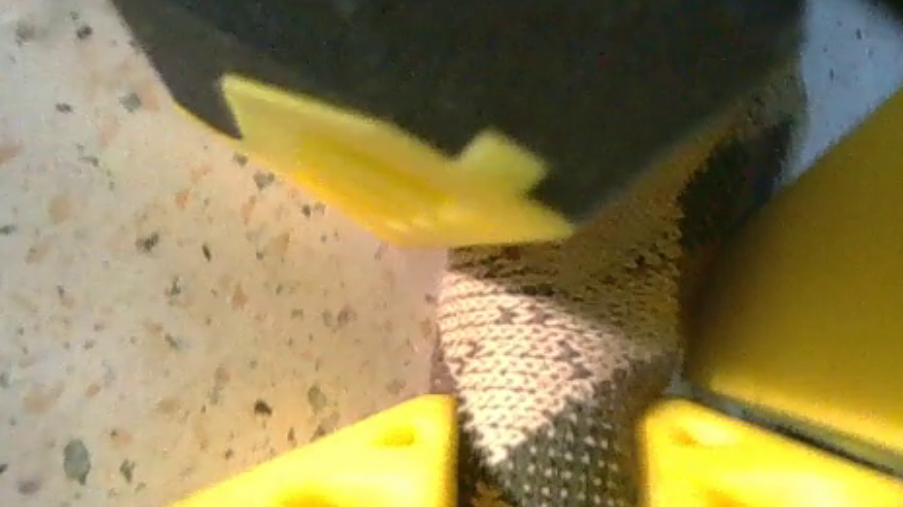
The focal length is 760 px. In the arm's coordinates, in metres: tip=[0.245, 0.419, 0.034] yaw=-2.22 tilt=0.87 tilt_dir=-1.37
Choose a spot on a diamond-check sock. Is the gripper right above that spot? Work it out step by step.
Diamond-check sock: pixel (536, 401)
Spot straight below the gripper: (550, 436)
Gap right in the picture ≈ -0.007 m
Gap up in the picture ≈ 0.006 m
Picture right, in the arm's axes = (cos(yaw), sin(yaw)) = (cos(-2.22), sin(-2.22)) = (-0.605, -0.797)
Picture up, in the arm's axes = (-sin(yaw), cos(yaw)) = (0.797, -0.605)
Move = gap right * picture right + gap up * picture up = -0.007 * (-0.605, -0.797) + 0.006 * (0.797, -0.605) = (0.009, 0.002) m
Target = tip + move = (0.245, 0.419) + (0.009, 0.002) = (0.254, 0.421) m
Length of the move = sqrt(0.009^2 + 0.002^2) = 0.009 m
Lined up (within 0.02 m)? 0.009 < 0.02, so yes
